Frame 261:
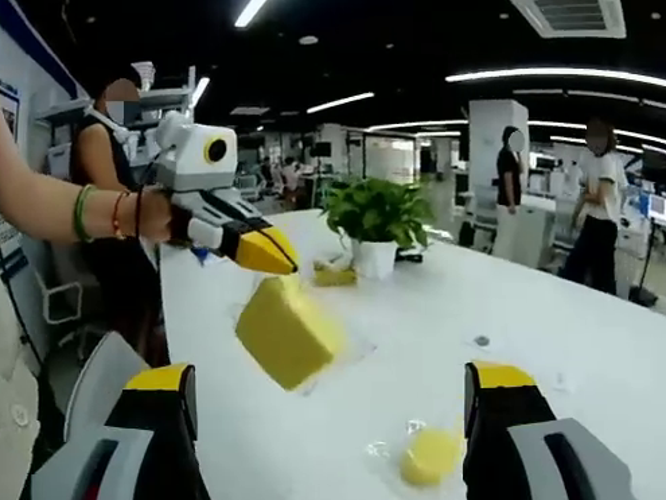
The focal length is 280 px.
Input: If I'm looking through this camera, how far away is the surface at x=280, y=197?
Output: 592.7 cm
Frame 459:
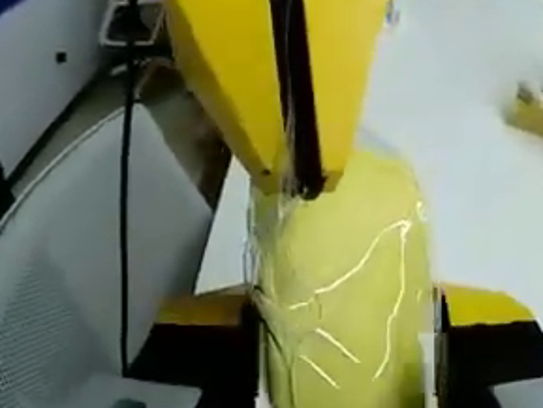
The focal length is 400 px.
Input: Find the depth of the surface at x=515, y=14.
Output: 112.5 cm
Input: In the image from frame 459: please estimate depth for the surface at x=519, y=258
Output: 41.9 cm
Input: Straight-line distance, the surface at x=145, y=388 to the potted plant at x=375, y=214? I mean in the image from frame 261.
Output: 77.5 cm
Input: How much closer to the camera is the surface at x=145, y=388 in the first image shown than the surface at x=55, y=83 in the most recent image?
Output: 161.3 cm
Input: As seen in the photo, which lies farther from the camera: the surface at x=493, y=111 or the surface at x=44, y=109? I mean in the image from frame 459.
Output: the surface at x=44, y=109
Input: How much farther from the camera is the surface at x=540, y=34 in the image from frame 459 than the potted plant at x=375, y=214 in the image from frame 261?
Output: 16.8 cm
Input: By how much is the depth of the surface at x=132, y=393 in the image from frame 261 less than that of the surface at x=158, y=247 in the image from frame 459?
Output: 33.4 cm
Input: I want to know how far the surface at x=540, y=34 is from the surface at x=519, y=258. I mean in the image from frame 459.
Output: 99.9 cm
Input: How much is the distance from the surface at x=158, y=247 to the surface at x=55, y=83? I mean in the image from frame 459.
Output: 170.6 cm
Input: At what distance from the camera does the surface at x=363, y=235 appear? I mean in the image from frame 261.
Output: 87.1 cm
